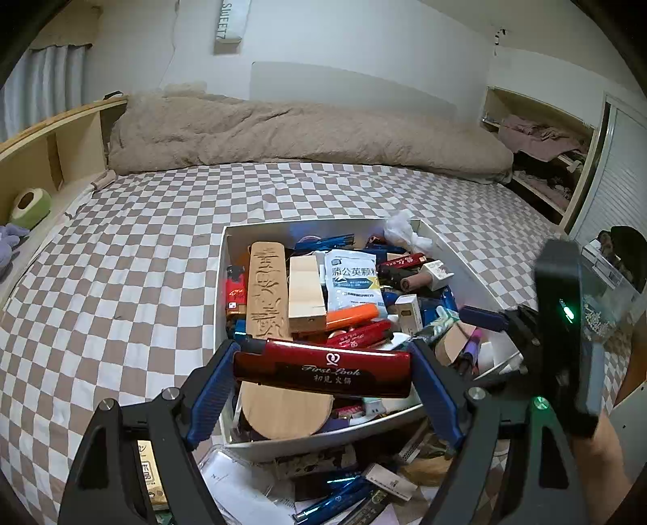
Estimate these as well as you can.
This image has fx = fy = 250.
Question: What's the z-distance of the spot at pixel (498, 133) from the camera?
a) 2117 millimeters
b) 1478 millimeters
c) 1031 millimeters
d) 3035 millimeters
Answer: c

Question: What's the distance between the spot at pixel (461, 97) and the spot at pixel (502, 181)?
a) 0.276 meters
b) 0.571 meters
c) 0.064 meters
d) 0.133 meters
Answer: b

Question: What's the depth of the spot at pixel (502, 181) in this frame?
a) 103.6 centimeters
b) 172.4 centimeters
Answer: a

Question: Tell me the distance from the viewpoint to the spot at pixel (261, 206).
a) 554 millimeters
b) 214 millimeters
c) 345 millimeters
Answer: a

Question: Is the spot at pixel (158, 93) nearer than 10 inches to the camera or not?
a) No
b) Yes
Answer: a

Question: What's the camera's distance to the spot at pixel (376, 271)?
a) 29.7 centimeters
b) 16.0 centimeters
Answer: a

